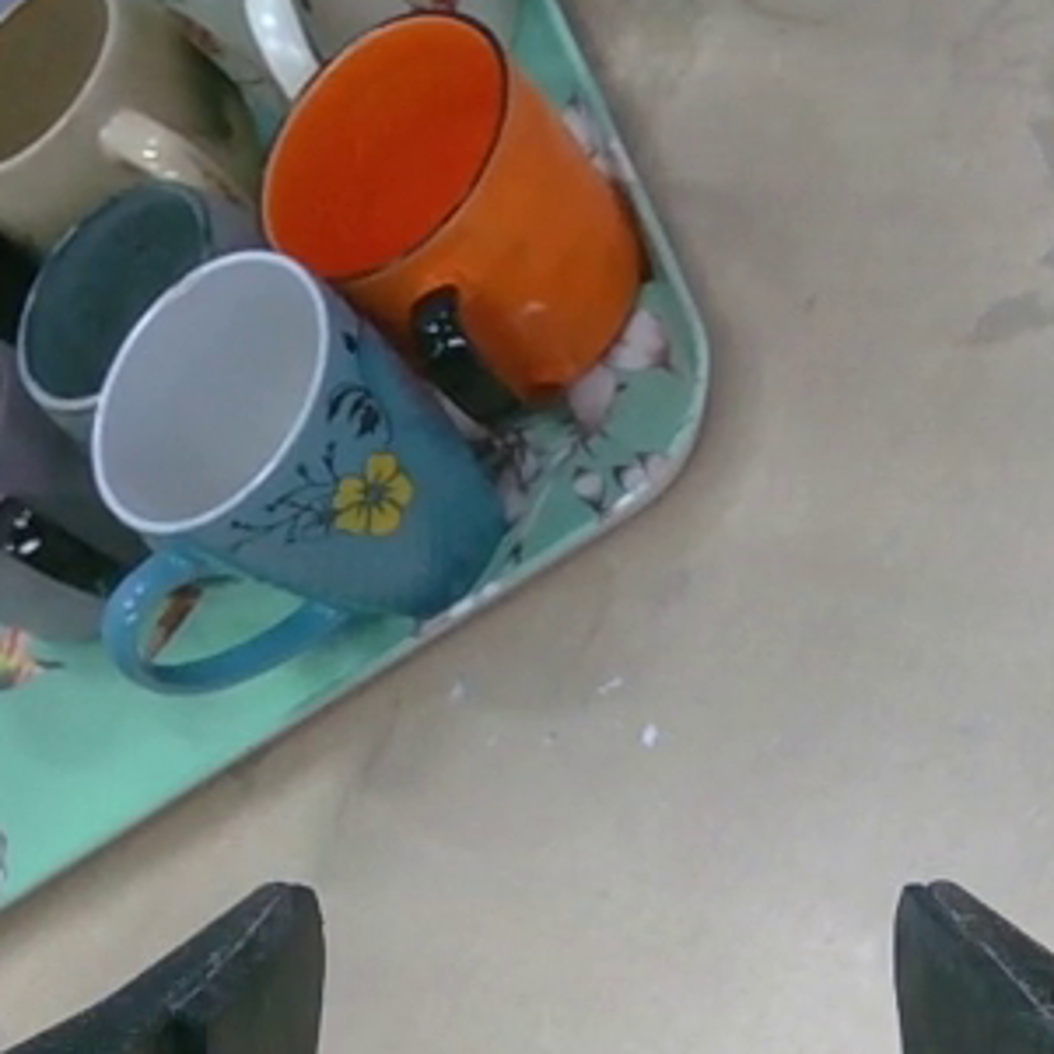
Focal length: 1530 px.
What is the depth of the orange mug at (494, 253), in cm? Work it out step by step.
Physical size ≈ 11.7 cm
Edges: (316, 75), (601, 360)
Size in pixels = √((601 − 316)² + (360 − 75)²) = 403 px
Depth = focal length × physical size / size in pixels = 1530 × 11.7 / 403 = 44.4 cm
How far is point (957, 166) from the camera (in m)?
0.436
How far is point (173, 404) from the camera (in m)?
0.418
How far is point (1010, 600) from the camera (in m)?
0.389
